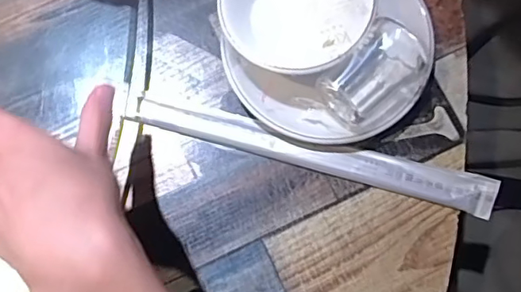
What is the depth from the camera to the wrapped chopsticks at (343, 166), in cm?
40.6
